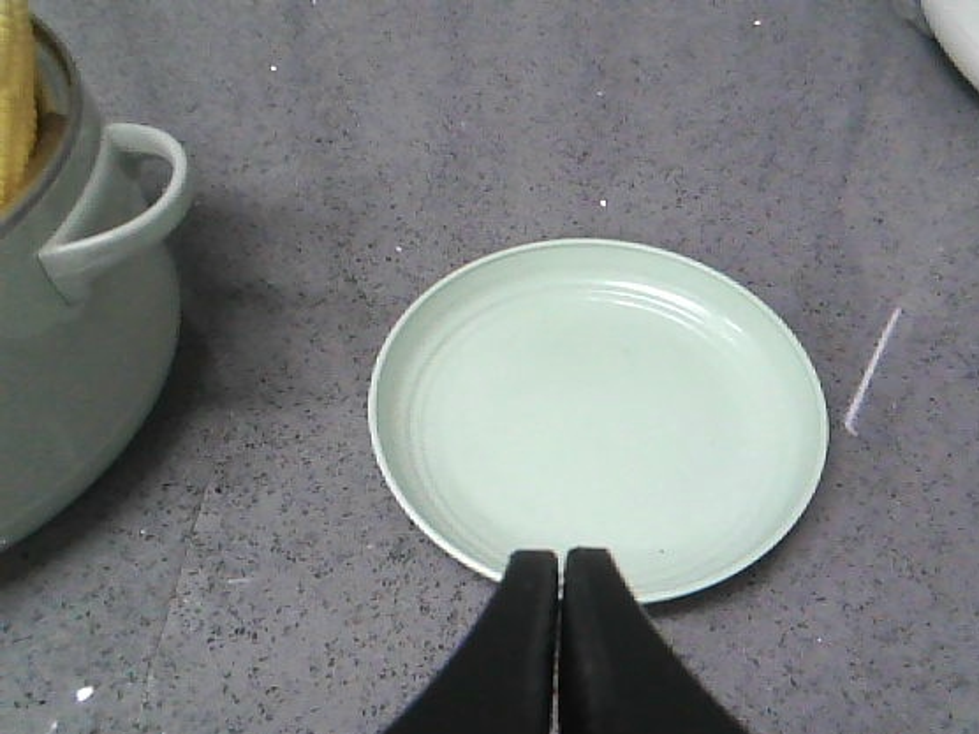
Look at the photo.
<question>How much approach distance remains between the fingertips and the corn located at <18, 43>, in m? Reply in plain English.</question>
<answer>The forward offset of the corn located at <18, 43> from the gripper's fingertips along the approach axis is 0.226 m.</answer>
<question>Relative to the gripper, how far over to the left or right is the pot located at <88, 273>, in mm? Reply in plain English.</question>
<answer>Seen from the wrist camera, the pot located at <88, 273> is offset from the fingertips by 160 mm left.</answer>
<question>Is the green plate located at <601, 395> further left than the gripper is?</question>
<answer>No.</answer>
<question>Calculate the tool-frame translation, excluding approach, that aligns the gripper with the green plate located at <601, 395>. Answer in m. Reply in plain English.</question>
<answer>Aligning the claw with the green plate located at <601, 395> in the gripper frame takes 0.019 m right and 0.075 m down.</answer>
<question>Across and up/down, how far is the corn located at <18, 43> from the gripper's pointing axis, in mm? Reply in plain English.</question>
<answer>The alignment correction needed for the corn located at <18, 43> in the end effector's frame is 187 mm left and 76 mm up.</answer>
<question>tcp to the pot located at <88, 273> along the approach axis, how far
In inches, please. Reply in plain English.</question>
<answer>Along the gripper's pointing direction, the pot located at <88, 273> lies ahead of the fingertips by 7.6 in.</answer>
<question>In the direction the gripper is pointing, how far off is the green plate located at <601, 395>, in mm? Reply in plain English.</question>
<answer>The approach depth from the fingertips to the green plate located at <601, 395> is about 278 mm.</answer>
